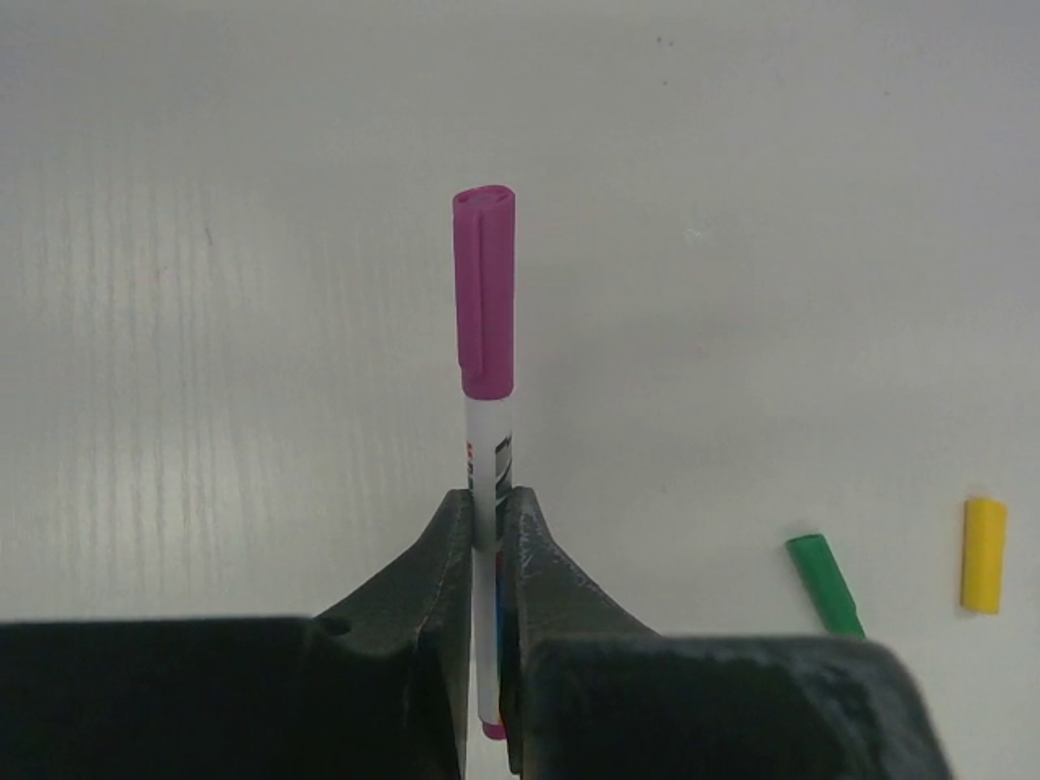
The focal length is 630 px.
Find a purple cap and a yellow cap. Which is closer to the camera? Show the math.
Purple cap: pixel (485, 210), depth ~ 11.5 cm
Yellow cap: pixel (983, 512), depth ~ 23.3 cm
Compare the depths: 11.5 < 23.3
Answer: purple cap
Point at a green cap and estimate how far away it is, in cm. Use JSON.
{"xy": [810, 551], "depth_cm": 21.4}
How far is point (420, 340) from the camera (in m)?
0.20
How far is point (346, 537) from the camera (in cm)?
18.9
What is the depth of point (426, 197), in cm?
20.3
